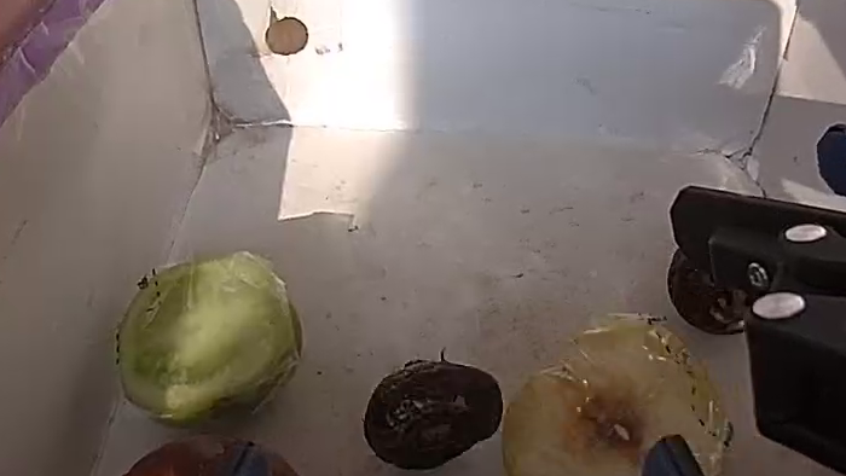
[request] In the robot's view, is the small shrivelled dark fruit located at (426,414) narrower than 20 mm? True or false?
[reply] false
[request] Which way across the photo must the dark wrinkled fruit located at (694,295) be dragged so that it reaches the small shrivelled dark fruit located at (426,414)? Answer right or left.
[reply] left
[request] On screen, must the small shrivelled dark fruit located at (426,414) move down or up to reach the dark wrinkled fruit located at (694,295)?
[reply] up
